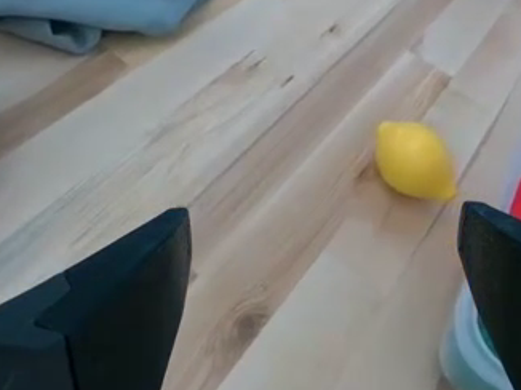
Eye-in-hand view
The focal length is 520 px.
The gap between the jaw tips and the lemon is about 0.218 m.
